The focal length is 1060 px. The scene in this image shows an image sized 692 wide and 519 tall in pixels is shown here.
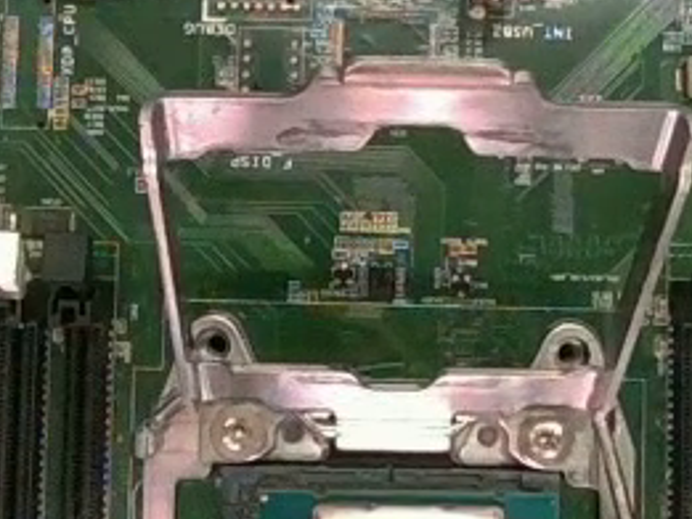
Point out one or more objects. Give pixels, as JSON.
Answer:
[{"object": "hinged steel load plate", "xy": [417, 120]}]

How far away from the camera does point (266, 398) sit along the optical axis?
16.0 cm

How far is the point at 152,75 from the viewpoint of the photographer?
166mm

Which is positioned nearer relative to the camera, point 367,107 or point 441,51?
point 367,107

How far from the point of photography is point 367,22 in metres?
0.167

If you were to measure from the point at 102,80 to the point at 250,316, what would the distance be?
1.74 inches

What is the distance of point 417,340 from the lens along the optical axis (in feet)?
0.543

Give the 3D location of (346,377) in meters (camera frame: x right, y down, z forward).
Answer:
(0.000, 0.018, 0.160)

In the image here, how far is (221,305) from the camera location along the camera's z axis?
166mm

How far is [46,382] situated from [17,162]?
0.114 ft

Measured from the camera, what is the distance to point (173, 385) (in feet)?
0.533

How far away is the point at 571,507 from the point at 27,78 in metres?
0.108

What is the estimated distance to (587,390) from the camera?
16.1cm

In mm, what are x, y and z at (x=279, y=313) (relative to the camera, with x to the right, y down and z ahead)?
(-10, 8, 166)

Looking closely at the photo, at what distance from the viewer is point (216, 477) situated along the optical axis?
0.533ft

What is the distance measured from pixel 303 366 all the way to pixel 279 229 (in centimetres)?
2.2

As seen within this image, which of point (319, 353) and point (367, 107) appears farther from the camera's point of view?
point (319, 353)
